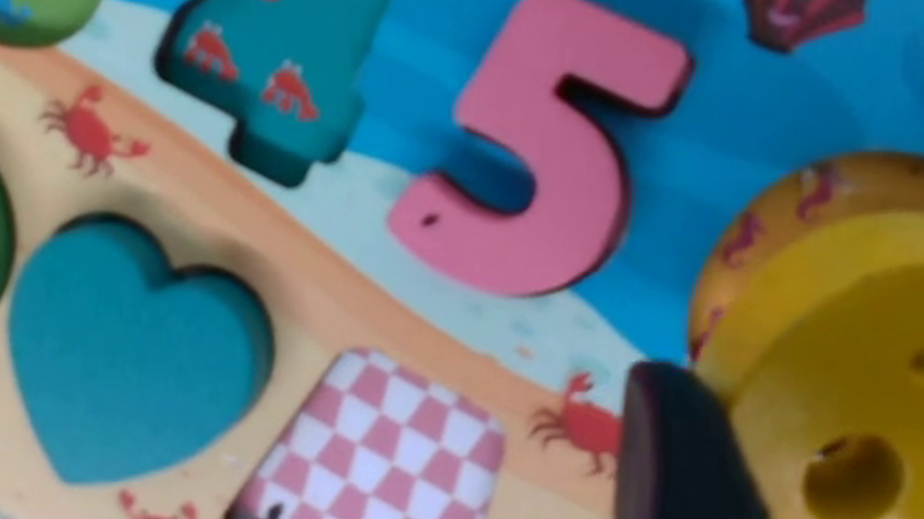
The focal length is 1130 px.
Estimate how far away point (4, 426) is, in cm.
18.2
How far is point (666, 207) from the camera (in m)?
0.16
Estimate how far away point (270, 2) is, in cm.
17.2
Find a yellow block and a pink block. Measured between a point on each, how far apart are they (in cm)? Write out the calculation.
Yellow block: at (819, 360), depth ~ 11.0 cm
Pink block: at (557, 38), depth ~ 15.6 cm
Offset across the image ~ 3.9 cm
Depth offset = 15.6 - 11.0 = 4.6 cm
Distance = sqrt(offset across the image**2 + depth offset**2) = sqrt(3.9**2 + 4.6**2) = 6.0 cm
